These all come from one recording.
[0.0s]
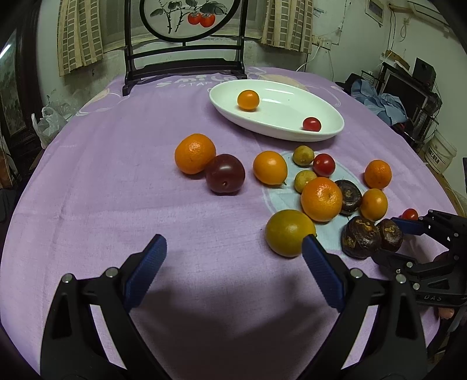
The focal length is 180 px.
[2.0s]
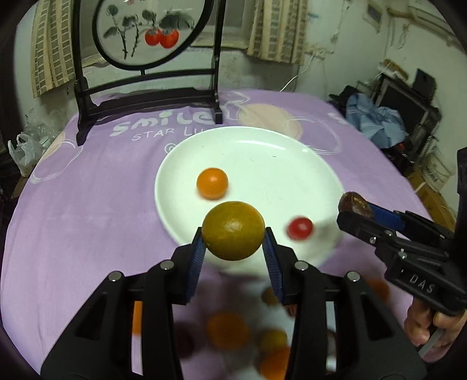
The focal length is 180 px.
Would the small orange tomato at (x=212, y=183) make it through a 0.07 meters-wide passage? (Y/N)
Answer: Y
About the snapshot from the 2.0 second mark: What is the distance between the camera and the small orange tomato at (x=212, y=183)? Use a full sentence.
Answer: The image puts the small orange tomato at (x=212, y=183) at a depth of 0.208 meters.
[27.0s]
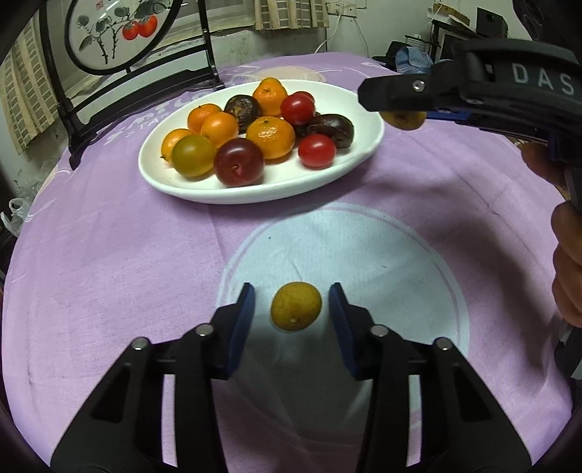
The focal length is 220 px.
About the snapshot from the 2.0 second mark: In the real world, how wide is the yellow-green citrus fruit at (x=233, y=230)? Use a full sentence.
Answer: For the yellow-green citrus fruit at (x=233, y=230), the width is 0.041 meters.
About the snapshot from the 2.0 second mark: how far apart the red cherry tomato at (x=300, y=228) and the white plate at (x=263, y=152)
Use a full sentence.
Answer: As the crow flies, the red cherry tomato at (x=300, y=228) to the white plate at (x=263, y=152) is 0.165 meters.
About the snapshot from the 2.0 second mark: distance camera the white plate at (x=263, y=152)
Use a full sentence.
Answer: The distance between the camera and the white plate at (x=263, y=152) comes out to 0.307 meters.
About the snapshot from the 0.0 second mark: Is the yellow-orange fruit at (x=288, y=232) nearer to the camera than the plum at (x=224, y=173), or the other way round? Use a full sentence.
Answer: The plum at (x=224, y=173) and the yellow-orange fruit at (x=288, y=232) differ in depth, and the closer of them is the yellow-orange fruit.
